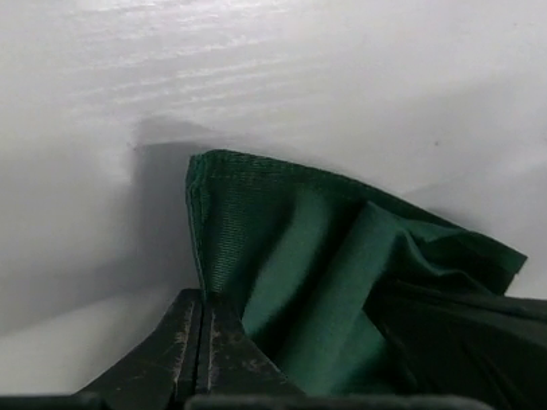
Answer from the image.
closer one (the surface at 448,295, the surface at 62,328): the surface at 62,328
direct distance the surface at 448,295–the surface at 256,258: 6.8 centimeters
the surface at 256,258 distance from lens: 16.8 centimeters
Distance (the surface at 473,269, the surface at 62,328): 15.3 centimeters
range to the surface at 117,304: 15.3 centimeters
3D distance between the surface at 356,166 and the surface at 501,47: 6.9 centimeters
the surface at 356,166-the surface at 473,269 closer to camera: the surface at 356,166
